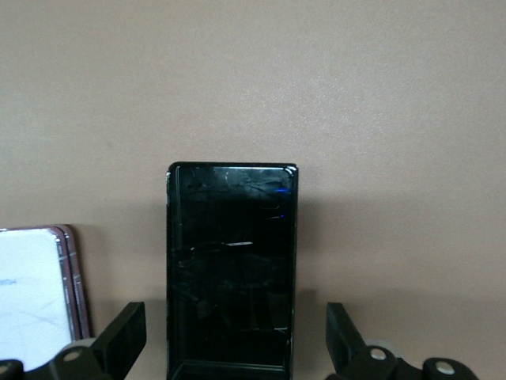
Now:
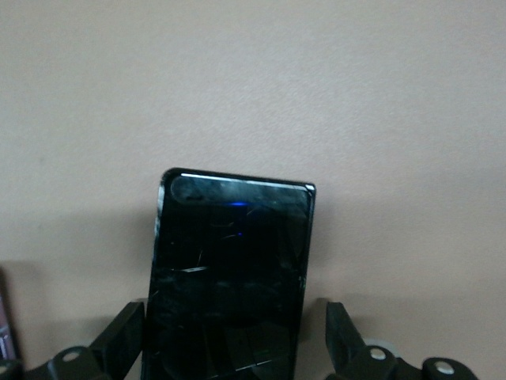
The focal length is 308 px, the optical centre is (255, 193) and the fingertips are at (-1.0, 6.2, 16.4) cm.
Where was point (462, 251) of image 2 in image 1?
[464, 246]
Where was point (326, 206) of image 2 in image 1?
[331, 199]
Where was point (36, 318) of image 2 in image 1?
[101, 274]
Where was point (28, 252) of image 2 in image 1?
[95, 219]
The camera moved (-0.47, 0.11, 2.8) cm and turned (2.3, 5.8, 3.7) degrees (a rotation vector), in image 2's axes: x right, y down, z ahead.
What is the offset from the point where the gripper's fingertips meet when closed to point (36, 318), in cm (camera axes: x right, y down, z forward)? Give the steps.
Same point in image 1: (101, 274)
Lens distortion: small
Without the rotation = (101, 274) rotated by (-2.3, -5.8, -3.7) degrees = (64, 304)
Parallax in x = 64 - 36 = 28 px
Pixels from centre = 64 - 255 = -191 px
Depth = (focal length * move right - pixels from centre * move ahead) / parallax = (308 * (-0.47) - (-191) * 2.8) / 28 = (-144.76 - (-534.8)) / 28 = 390.04 / 28 = 13.9 cm
Right of the camera = (x - centre x) * depth / focal length = (36 - 255) * 13.9 / 308 = -9.9 cm
Down from the camera = (y - centre y) * depth / focal length = (318 - 193) * 13.9 / 308 = 5.6 cm
From the fingertips = (right, down, depth) - fingertips = (-9.9, 5.6, 13.9) - (-1.0, 6.2, 16.4) = (-8.9, -0.6, -2.5) cm
Between the fingers? no
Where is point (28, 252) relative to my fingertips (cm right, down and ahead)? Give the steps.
Same point in image 1: (95, 219)
Lens distortion: small
Without the rotation = (95, 219) rotated by (-2.3, -5.8, -3.7) degrees = (55, 246)
Parallax in x = 55 - 28 = 27 px
Pixels from centre = 55 - 255 = -200 px
Depth = (focal length * move right - pixels from centre * move ahead) / parallax = (308 * (-0.47) - (-200) * 2.8) / 27 = (-144.76 - (-560)) / 27 = 415.24 / 27 = 15.4 cm
Right of the camera: about -11.5 cm
Down from the camera: about 3.0 cm
From the fingertips = (right, down, depth) - fingertips = (-11.5, 3.0, 15.4) - (-1.0, 6.2, 16.4) = (-10.5, -3.2, -1.0) cm
Between the fingers? no
